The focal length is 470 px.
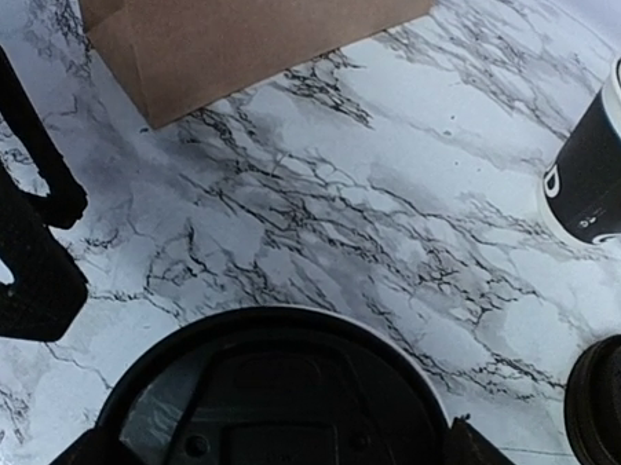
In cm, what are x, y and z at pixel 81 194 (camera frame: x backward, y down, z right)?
(-16.7, -1.4, -8.7)

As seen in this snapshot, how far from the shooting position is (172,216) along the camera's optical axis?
9.92 inches

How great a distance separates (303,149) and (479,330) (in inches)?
5.87

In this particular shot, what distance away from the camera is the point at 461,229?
0.917 ft

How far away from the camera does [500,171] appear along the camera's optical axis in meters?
0.307

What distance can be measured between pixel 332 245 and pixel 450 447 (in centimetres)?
17.3

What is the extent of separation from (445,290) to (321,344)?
0.169m

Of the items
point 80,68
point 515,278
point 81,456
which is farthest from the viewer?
point 80,68

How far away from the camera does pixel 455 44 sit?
0.363m

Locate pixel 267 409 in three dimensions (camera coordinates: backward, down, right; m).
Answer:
(-0.095, 0.037, -0.009)

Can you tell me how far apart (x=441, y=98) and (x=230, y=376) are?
0.940 ft

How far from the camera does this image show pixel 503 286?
266mm

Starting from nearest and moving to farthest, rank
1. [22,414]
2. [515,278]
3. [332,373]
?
[332,373]
[22,414]
[515,278]

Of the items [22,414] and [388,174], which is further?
[388,174]

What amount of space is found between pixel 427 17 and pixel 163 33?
24.6cm

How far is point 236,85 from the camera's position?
0.295 metres

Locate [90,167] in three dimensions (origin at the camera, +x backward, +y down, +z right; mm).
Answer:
(-257, -38, -129)

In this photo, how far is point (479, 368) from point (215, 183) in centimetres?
18.0

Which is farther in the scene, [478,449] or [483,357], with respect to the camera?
[483,357]

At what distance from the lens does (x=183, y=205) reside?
256 millimetres

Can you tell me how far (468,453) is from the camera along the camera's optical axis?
3.30 inches

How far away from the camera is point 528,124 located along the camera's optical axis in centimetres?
33.5

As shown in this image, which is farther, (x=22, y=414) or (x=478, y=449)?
(x=22, y=414)
